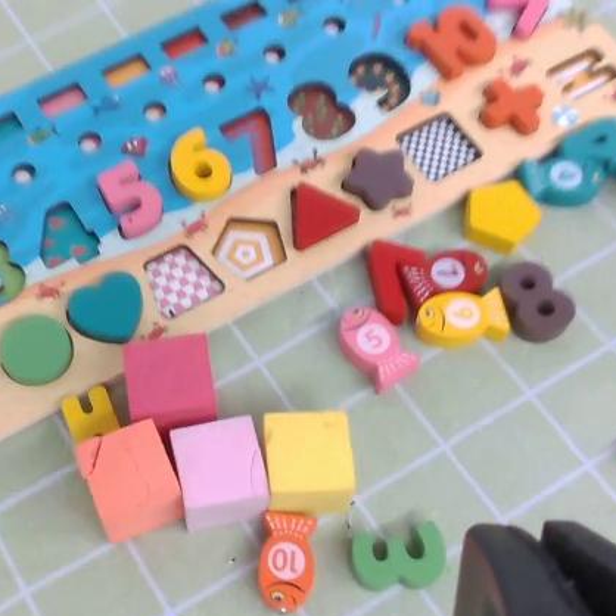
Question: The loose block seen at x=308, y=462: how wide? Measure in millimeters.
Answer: 37 millimeters.

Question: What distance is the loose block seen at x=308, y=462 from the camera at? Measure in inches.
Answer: 14.8 inches.

